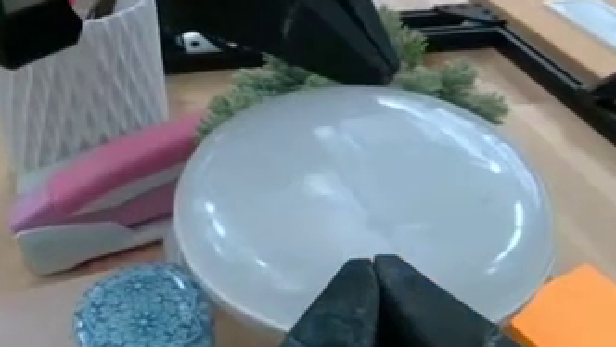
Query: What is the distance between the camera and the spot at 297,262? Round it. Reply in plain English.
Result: Relative to the camera, the spot at 297,262 sits at a depth of 14 cm.
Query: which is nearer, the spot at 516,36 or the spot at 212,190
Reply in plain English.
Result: In this photo, of the spot at 516,36 and the spot at 212,190, the one closer to the camera is the spot at 212,190.
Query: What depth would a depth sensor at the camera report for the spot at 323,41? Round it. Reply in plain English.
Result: In camera coordinates, the spot at 323,41 has a depth of 20 cm.
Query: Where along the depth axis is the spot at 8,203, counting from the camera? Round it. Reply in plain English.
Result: The spot at 8,203 is at a depth of 41 cm.
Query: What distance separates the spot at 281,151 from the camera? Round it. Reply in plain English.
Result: The photo places the spot at 281,151 at a depth of 16 cm.
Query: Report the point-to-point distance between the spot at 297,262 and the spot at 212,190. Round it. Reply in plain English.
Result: The vector from the spot at 297,262 to the spot at 212,190 has a length of 3 cm.
